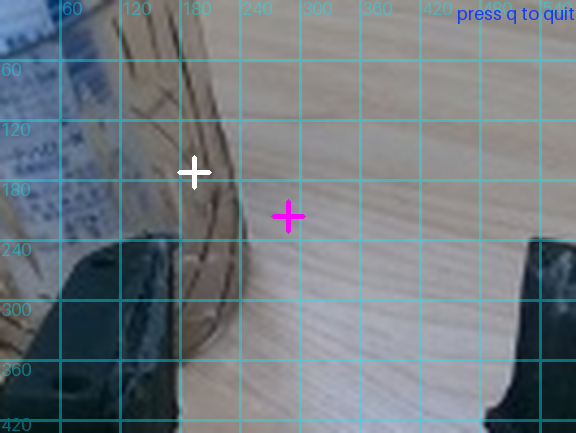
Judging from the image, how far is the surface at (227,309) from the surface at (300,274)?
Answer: ~23 millimetres.
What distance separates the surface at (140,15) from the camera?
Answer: ~182 millimetres.
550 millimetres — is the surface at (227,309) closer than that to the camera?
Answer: Yep.
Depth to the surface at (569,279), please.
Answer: ~94 millimetres.
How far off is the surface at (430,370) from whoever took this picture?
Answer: ~219 millimetres.
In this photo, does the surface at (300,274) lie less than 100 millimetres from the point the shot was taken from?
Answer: Nope.
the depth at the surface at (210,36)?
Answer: ~323 millimetres.
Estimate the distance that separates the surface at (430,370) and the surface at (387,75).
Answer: ~110 millimetres.
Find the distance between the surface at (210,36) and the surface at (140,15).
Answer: ~143 millimetres.
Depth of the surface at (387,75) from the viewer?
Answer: ~295 millimetres.
